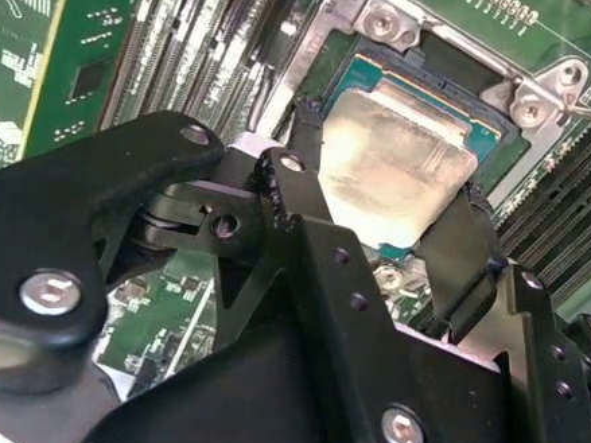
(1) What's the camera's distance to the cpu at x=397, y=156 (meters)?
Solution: ~0.139 m
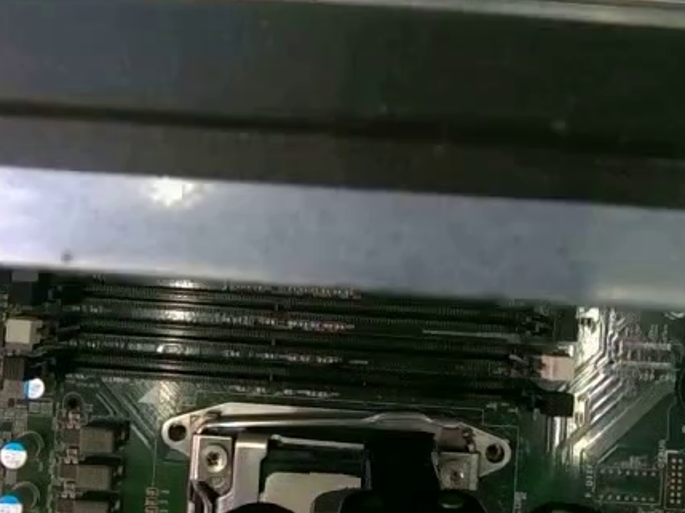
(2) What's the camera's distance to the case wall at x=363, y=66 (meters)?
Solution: ~0.040 m
